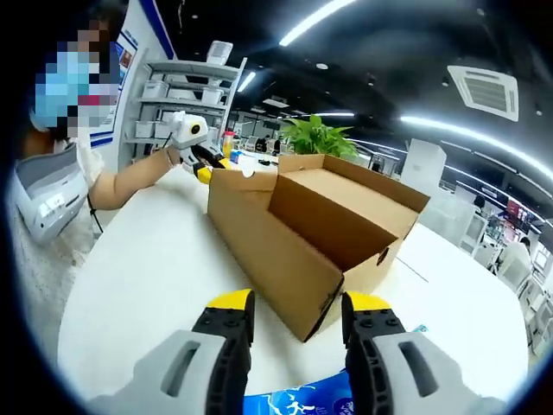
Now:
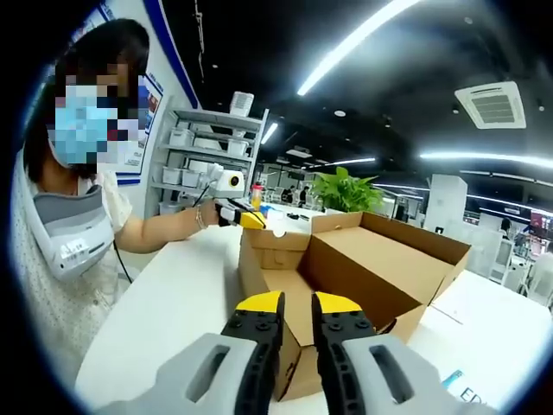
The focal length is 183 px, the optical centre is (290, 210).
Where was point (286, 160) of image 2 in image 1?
[262, 109]
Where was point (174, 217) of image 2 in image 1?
[143, 164]
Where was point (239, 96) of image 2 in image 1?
[218, 45]
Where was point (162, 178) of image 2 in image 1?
[134, 133]
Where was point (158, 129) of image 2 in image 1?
[131, 83]
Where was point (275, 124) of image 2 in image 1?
[253, 74]
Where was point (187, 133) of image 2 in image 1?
[160, 85]
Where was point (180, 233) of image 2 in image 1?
[149, 178]
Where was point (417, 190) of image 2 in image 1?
[394, 151]
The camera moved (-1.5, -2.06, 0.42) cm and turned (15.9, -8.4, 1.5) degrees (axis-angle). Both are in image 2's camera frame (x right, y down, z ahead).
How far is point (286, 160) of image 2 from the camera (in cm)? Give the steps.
Match in image 1: (262, 109)
Lens distortion: too large to triangulate
Depth by eye ≈ 555.1 cm
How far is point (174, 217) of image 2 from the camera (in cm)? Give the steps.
Match in image 1: (143, 164)
Lens distortion: too large to triangulate
Depth by eye ≈ 39.9 cm
